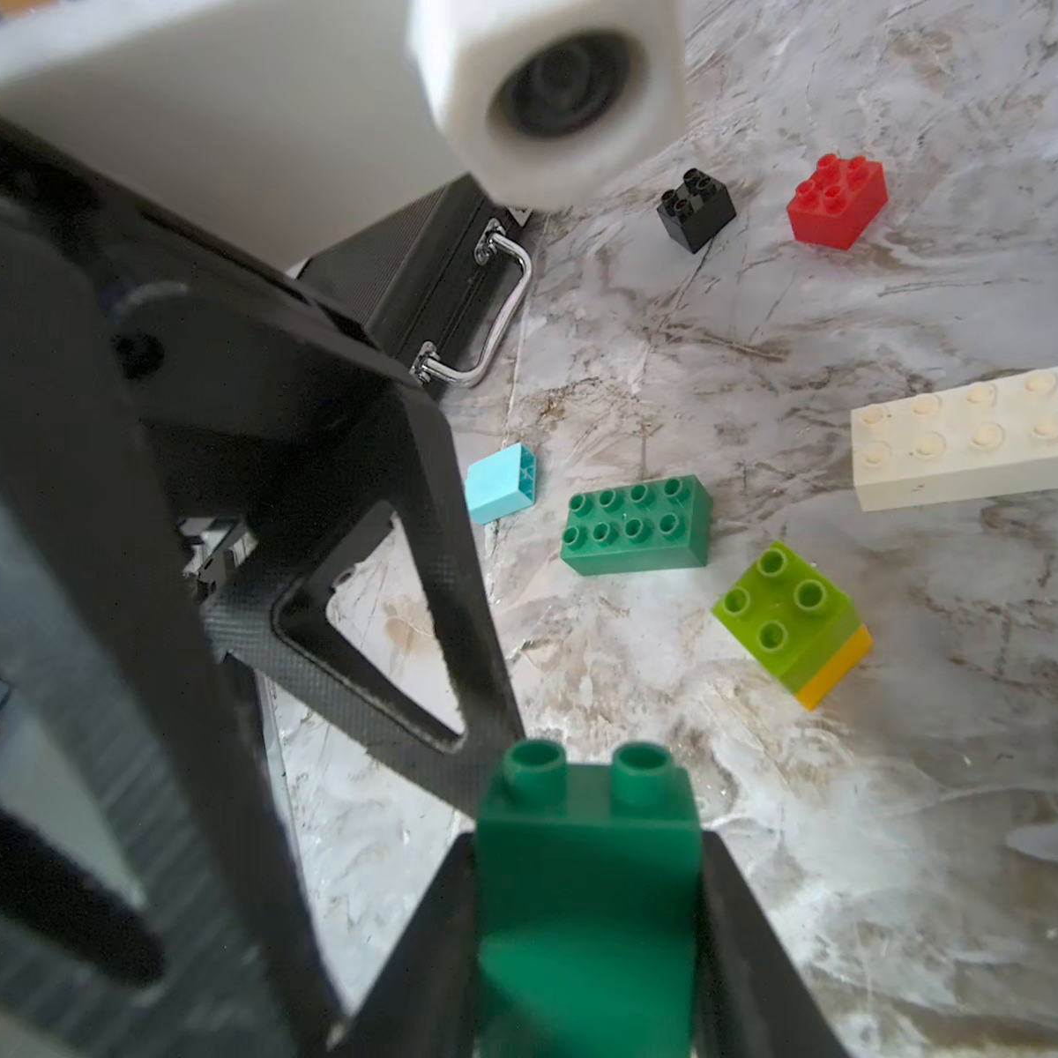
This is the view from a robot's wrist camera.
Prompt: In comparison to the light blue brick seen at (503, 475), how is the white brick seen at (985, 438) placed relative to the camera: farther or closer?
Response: Closer

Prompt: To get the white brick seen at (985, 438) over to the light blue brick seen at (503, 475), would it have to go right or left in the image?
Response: Left

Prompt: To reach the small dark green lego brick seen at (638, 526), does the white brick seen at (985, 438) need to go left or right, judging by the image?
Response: Left

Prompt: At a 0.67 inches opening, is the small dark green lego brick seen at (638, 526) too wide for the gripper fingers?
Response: Yes

